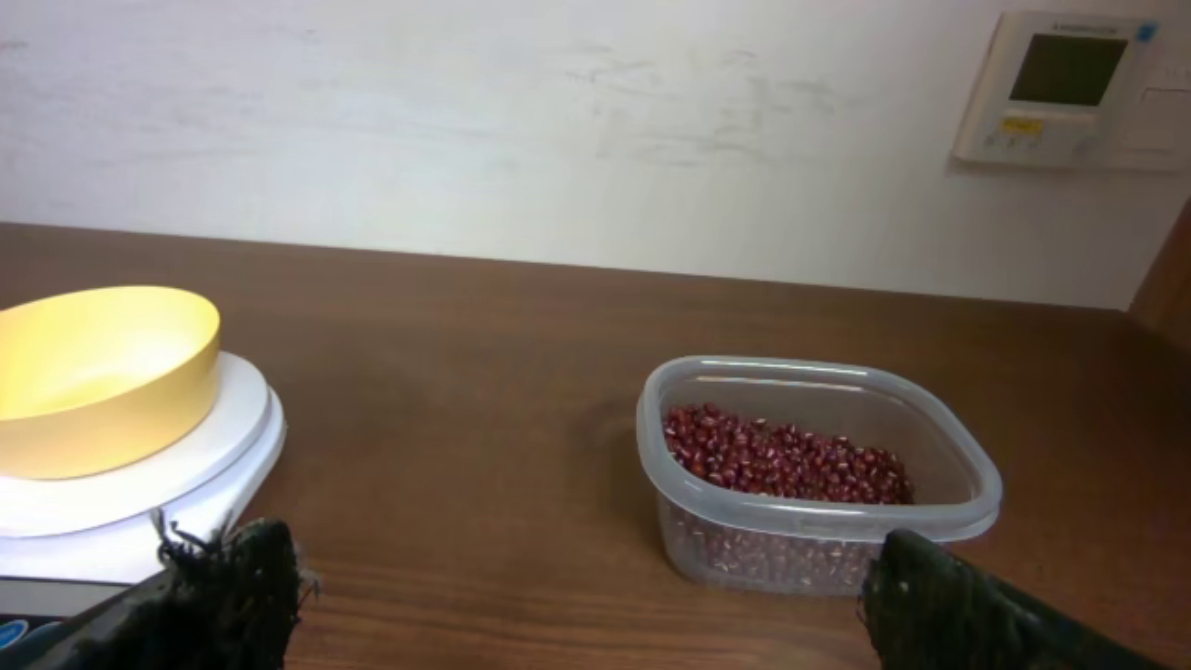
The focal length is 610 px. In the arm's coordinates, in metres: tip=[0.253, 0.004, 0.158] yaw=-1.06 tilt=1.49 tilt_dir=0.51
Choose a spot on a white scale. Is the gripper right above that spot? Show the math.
White scale: pixel (80, 540)
Going straight down, the gripper lands: below the image
Error right in the image: about -0.217 m
Error up in the image: about 0.118 m
Image right, in the arm's axes = (cos(yaw), sin(yaw)) = (cos(-1.06), sin(-1.06)) = (0.489, -0.872)
Image up, in the arm's axes = (-sin(yaw), cos(yaw)) = (0.872, 0.489)
Move = error right * image right + error up * image up = -0.217 * (0.489, -0.872) + 0.118 * (0.872, 0.489) = (-0.003, 0.247) m
Target = tip + move = (0.253, 0.004) + (-0.003, 0.247) = (0.250, 0.251) m
Distance to move = sqrt((-0.003)^2 + 0.247^2) = 0.247 m
Lined up (within 0.02 m)? 0.247 >= 0.02, so no
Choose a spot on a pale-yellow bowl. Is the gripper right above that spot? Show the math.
Pale-yellow bowl: pixel (108, 350)
Going straight down, the gripper lands: below the image
Error right in the image: about -0.262 m
Error up in the image: about 0.216 m
Image right, in the arm's axes = (cos(yaw), sin(yaw)) = (cos(-1.06), sin(-1.06)) = (0.489, -0.872)
Image up, in the arm's axes = (-sin(yaw), cos(yaw)) = (0.872, 0.489)
Move = error right * image right + error up * image up = -0.262 * (0.489, -0.872) + 0.216 * (0.872, 0.489) = (0.060, 0.334) m
Target = tip + move = (0.253, 0.004) + (0.060, 0.334) = (0.313, 0.338) m
Distance to move = sqrt(0.060^2 + 0.334^2) = 0.339 m
Lined up (within 0.02 m)? 0.339 >= 0.02, so no
